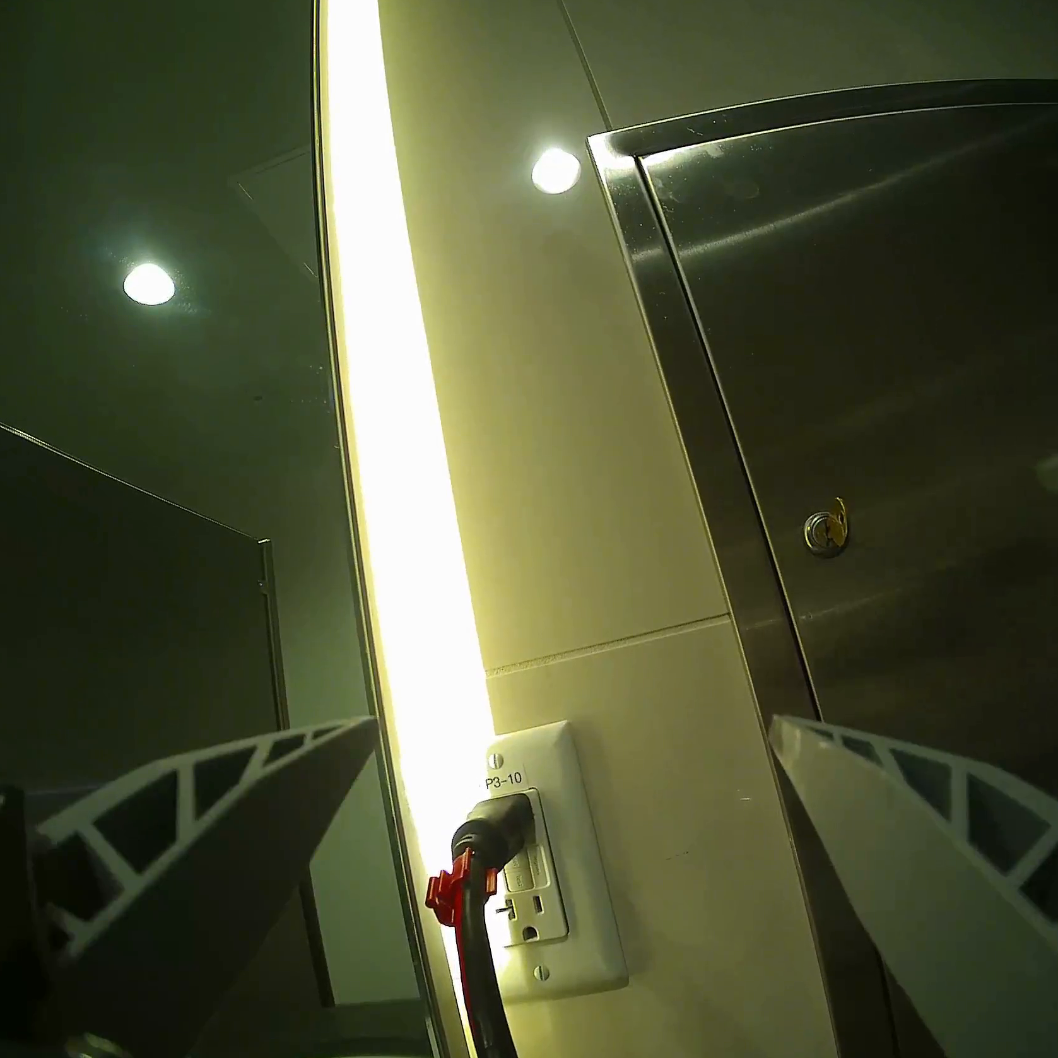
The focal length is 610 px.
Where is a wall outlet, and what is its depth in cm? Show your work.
Pixel: (554, 858)
Edges: (509, 733), (568, 990)
Apparent size = √((568 − 509)² + (990 − 733)²) = 264 px
Physical size ≈ 11.6 cm
Depth = focal length × physical size / apparent size = 610 × 11.6 / 264 = 26.8 cm
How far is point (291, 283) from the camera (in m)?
1.253
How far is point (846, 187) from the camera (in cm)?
32.6
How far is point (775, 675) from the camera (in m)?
0.274
